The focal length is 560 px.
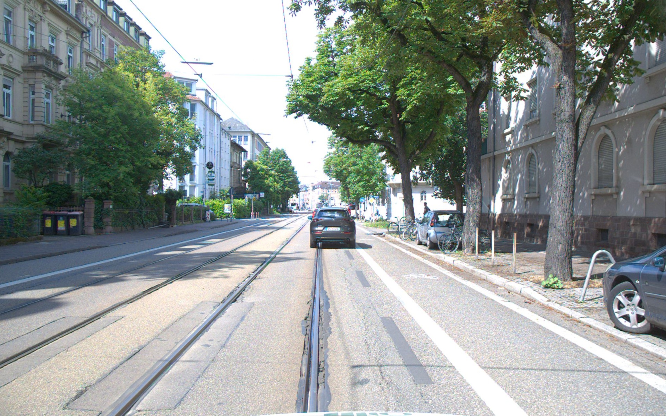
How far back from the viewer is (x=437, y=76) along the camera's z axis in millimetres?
19918

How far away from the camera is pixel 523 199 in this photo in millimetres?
24812

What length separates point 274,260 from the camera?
16732mm

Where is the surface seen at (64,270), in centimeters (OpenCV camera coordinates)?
(-663, 153, 1357)

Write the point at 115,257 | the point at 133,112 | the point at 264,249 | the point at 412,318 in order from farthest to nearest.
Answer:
1. the point at 133,112
2. the point at 264,249
3. the point at 115,257
4. the point at 412,318

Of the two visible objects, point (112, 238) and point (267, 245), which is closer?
point (267, 245)

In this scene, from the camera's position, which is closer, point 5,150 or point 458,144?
point 5,150

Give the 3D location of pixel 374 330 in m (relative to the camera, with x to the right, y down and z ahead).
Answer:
(0.47, 1.55, 7.20)

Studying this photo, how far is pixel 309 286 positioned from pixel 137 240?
60.1ft

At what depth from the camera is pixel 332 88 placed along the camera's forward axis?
88.9ft

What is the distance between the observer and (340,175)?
73949 millimetres

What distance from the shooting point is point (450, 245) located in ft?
61.6

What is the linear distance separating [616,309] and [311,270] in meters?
7.96

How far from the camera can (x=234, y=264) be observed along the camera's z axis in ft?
50.0

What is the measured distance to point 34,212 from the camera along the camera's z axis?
71.2ft

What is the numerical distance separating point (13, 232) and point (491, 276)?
1734 centimetres

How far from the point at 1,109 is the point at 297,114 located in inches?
622

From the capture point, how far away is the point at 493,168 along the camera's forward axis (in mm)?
29050

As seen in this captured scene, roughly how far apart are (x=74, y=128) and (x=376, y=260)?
23366mm

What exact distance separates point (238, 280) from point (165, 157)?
25.0 metres

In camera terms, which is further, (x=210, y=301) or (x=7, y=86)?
(x=7, y=86)

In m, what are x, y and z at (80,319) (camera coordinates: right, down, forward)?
(-3.55, 1.50, 7.71)

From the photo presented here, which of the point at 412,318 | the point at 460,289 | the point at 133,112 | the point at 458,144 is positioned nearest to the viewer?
the point at 412,318
